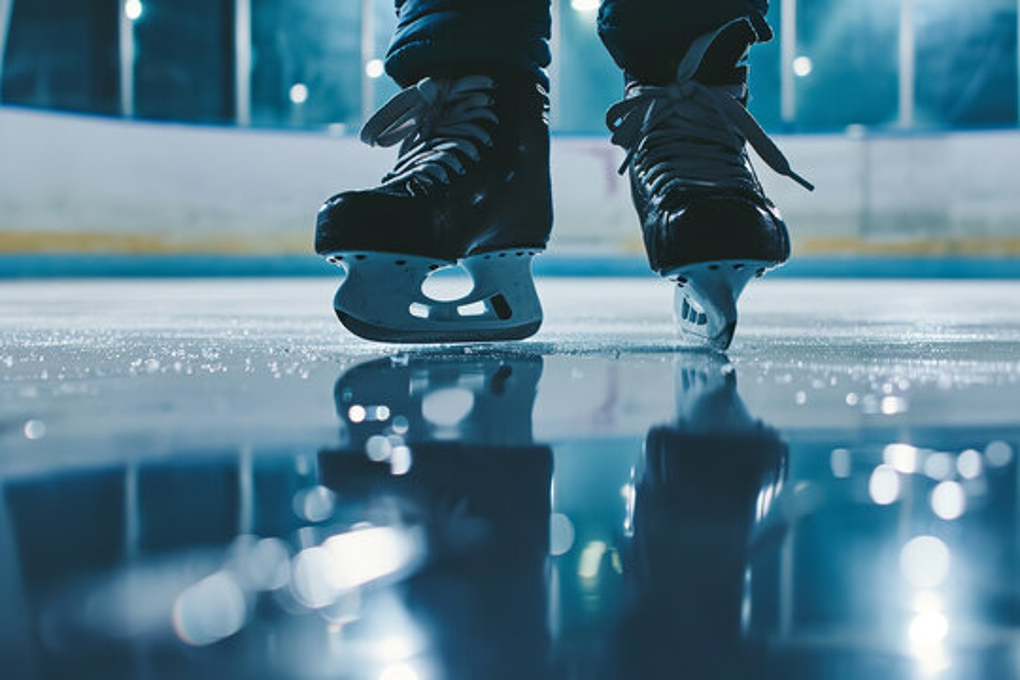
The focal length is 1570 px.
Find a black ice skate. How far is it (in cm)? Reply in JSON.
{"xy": [705, 182], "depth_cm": 149.1}
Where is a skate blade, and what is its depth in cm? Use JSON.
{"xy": [431, 318], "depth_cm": 153.2}
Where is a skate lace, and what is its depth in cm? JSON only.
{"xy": [694, 133], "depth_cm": 151.8}
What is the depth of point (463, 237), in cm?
150.9
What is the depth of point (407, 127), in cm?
157.0
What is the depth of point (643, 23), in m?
1.568
